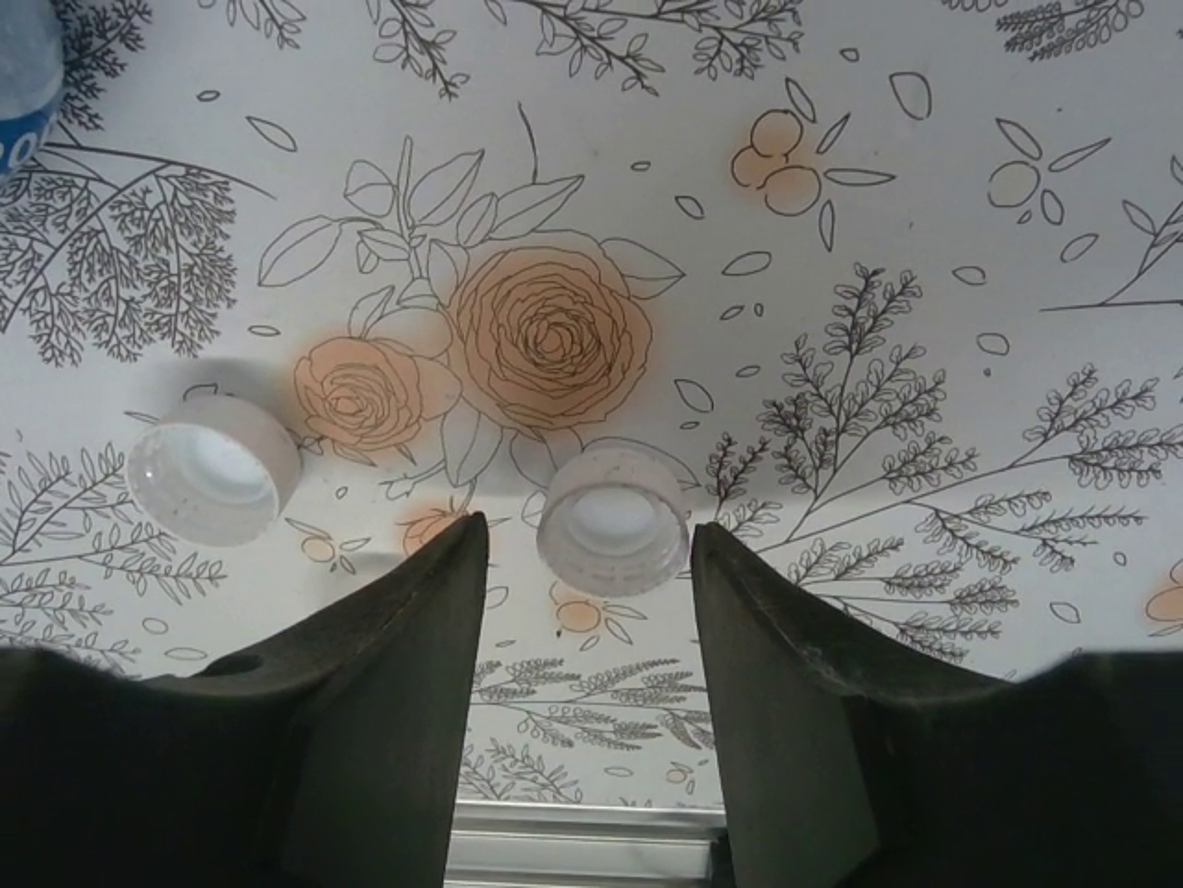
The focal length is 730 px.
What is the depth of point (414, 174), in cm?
12.6
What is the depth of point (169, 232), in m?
0.133
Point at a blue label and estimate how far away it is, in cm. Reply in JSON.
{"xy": [30, 130], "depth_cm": 9.9}
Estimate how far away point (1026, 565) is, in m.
0.163
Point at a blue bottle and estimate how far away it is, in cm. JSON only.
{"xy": [30, 32], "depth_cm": 9.7}
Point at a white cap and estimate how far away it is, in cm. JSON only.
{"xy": [215, 467], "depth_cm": 15.1}
